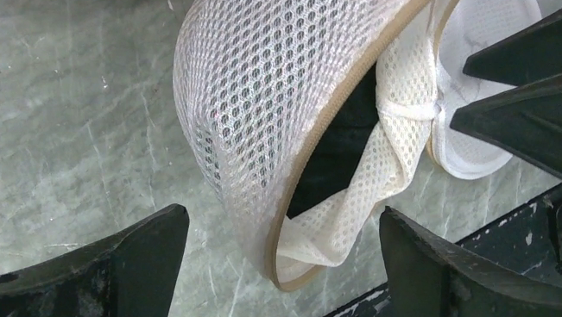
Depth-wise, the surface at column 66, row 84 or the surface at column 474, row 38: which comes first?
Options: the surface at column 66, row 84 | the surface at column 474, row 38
the surface at column 66, row 84
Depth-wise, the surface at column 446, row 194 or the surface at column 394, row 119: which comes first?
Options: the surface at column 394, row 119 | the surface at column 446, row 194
the surface at column 394, row 119
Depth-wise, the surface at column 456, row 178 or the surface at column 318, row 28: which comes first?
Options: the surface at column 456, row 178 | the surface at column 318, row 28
the surface at column 318, row 28
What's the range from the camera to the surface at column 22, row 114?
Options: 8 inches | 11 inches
8 inches
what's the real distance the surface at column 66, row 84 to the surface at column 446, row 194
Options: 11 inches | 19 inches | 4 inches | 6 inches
11 inches
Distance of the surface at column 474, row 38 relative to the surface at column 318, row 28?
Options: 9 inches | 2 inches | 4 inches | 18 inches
9 inches
